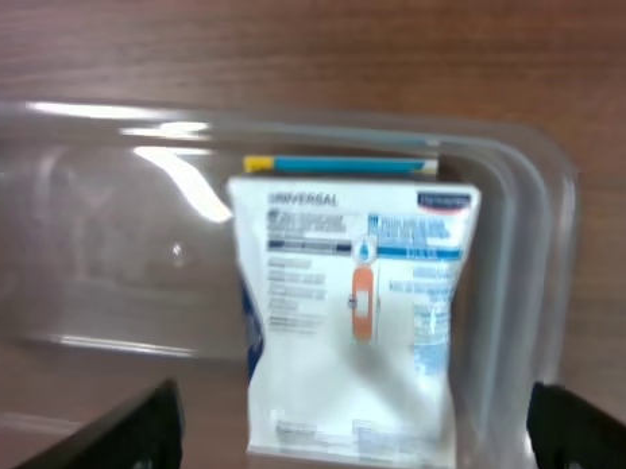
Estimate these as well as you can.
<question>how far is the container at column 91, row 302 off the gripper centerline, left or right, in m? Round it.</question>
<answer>0.15 meters left</answer>
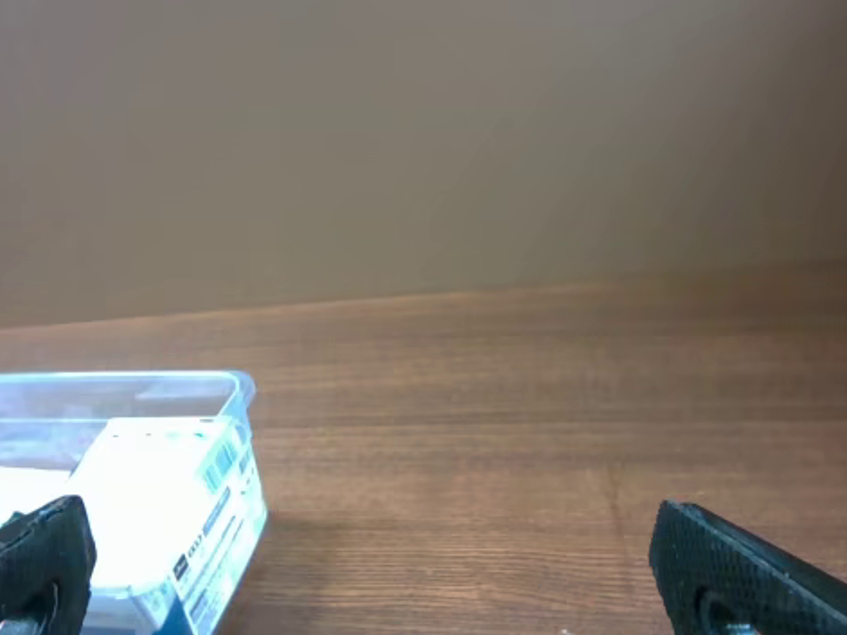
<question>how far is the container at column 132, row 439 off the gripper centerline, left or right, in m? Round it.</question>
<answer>0.14 meters left</answer>
